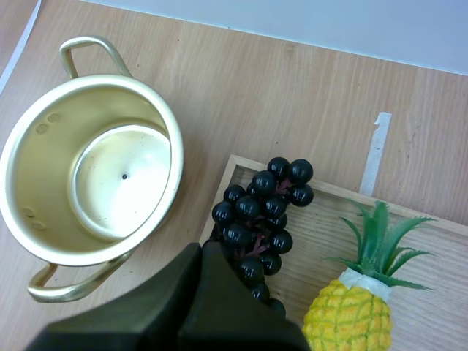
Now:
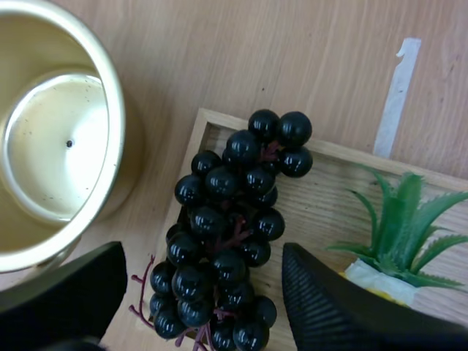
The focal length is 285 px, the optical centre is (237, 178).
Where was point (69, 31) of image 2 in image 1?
[148, 98]
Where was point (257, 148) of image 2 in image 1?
[273, 184]
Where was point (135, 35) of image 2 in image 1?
[182, 99]
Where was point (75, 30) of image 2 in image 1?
[153, 98]
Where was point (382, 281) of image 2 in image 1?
[364, 281]
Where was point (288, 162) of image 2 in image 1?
[296, 195]
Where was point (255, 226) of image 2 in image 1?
[271, 242]
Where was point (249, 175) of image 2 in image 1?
[268, 203]
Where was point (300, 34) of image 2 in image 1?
[304, 105]
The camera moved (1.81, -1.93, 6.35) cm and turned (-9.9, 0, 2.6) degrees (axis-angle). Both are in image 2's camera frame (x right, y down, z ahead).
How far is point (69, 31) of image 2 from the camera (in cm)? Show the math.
Match in image 1: (148, 98)
Lens distortion: small
Corrected for the turn = (148, 98) rotated by (9.9, 0, -2.6) degrees = (137, 46)
Shift in x = 137 - 69 = 68 px
Pixels from centre = 137 - 237 = -100 px
Depth = (focal length × move right - pixels from centre × move ahead) / shift = (285 × 1.81 - (-100) × 6.35) / 68 = (515.85 - (-635)) / 68 = 1150.85 / 68 = 16.9 cm
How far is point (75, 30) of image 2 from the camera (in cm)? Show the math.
Match in image 1: (153, 98)
Lens distortion: small
Corrected for the turn = (153, 98) rotated by (9.9, 0, -2.6) degrees = (143, 46)
Shift in x = 143 - 75 = 68 px
Pixels from centre = 143 - 237 = -94 px
Depth = (focal length × move right - pixels from centre × move ahead) / shift = (285 × 1.81 - (-94) × 6.35) / 68 = (515.85 - (-596.9)) / 68 = 1112.75 / 68 = 16.4 cm
